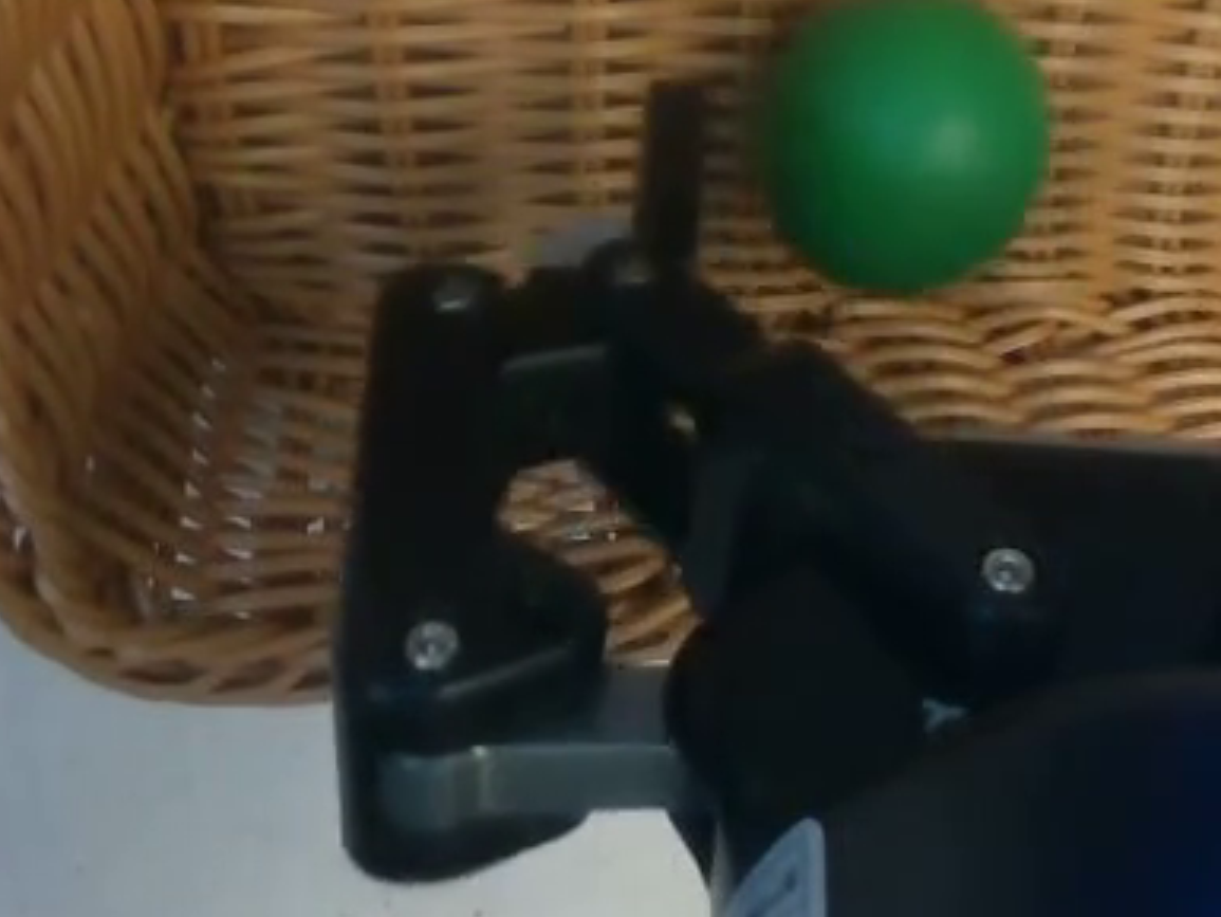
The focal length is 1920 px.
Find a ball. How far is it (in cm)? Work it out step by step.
Pixel: (902, 106)
Edge pixels: (756, 139), (1048, 139)
Apparent size = 1048 − 756 = 292 px
True size ≈ 4.3 cm
Distance = focal length × true size / apparent size = 1920 × 4.3 / 292 = 28.3 cm
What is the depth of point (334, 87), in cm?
28.1
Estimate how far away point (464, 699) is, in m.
0.14
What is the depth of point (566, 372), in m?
0.18
